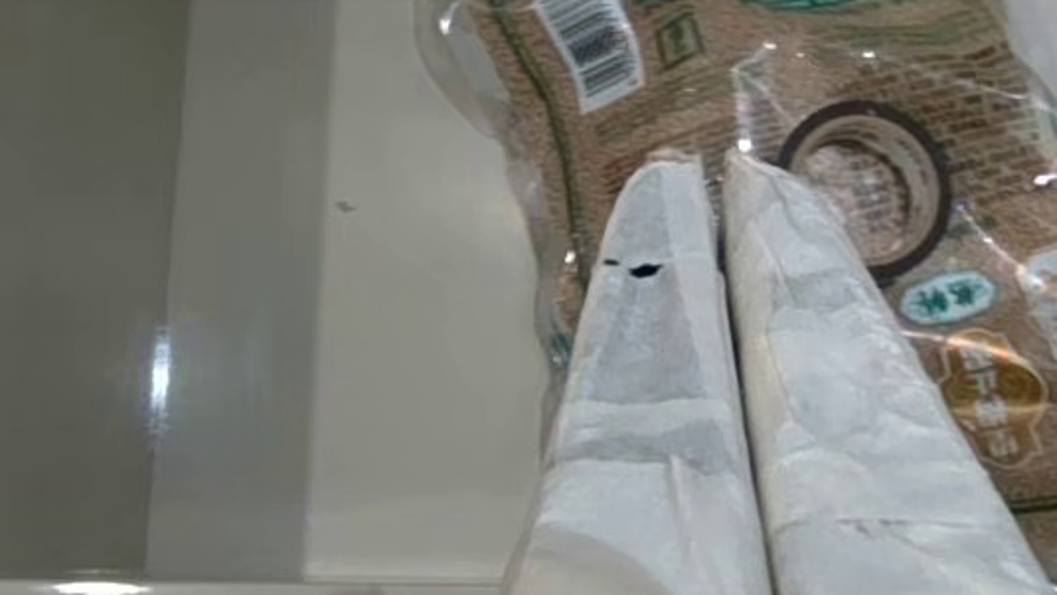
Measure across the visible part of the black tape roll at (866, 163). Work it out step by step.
True span ≈ 6.3 cm
Opposite edges: (819, 108), (936, 246)
Span in the image = √((936 − 819)² + (246 − 108)²) = 181 px
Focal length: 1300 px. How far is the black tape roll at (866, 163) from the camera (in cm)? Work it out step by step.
Depth = focal length × true span / span in the image = 1300 × 6.3 / 181 = 45.2 cm
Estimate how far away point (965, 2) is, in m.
0.481
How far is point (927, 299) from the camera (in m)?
0.450
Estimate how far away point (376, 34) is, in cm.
53.3
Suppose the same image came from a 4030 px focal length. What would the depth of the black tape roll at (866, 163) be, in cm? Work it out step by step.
Depth = focal length × true span / span in the image = 4030 × 6.3 / 181 = 140.3 cm
